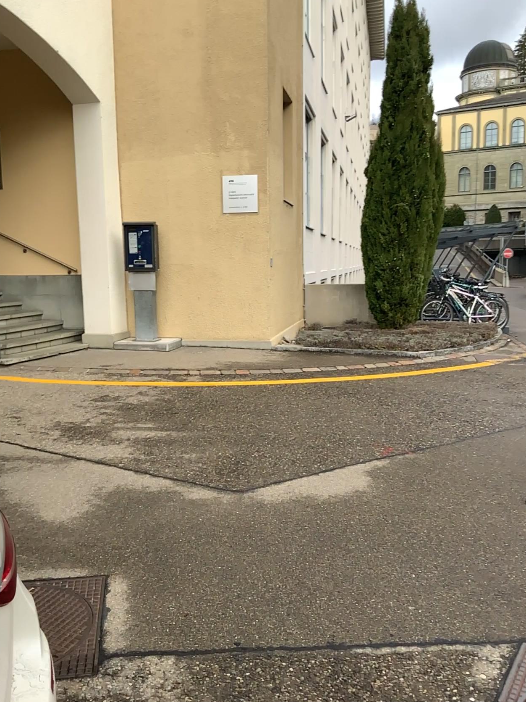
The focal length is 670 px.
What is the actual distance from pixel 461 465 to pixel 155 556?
240 centimetres

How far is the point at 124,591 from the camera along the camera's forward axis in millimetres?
2953

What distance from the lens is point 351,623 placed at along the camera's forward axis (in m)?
2.74

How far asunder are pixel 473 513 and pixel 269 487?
127 cm

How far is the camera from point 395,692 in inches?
91.6

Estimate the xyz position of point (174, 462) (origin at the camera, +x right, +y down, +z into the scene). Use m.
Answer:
(-0.64, 0.81, 4.83)

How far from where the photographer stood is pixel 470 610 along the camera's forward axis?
2.85 m

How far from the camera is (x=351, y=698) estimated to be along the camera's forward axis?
229 cm

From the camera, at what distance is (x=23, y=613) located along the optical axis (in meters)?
1.74

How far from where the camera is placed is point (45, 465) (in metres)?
4.71

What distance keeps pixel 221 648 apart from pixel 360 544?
3.66 ft

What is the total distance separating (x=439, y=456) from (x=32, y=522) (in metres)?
2.87

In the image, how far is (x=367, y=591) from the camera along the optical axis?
9.80ft

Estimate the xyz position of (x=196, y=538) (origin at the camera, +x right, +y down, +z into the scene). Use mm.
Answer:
(-346, 983, 3506)

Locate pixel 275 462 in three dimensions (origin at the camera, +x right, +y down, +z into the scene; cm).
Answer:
(9, 82, 491)

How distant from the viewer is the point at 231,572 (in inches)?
124
